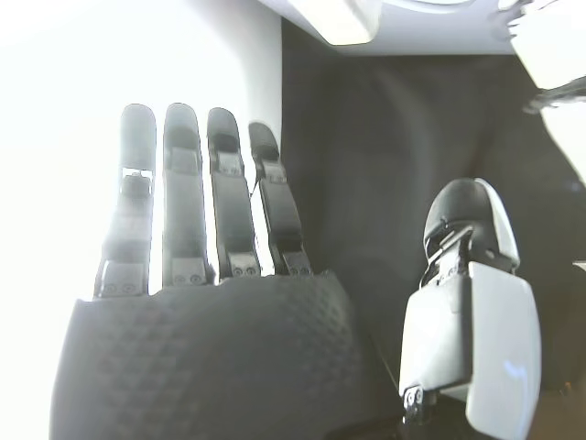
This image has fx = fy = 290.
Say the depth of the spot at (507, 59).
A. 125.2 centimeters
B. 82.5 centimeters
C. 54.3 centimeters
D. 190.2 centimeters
C
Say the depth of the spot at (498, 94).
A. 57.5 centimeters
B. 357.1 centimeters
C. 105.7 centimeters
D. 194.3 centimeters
A
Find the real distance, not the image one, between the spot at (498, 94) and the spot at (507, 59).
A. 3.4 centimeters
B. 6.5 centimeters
B
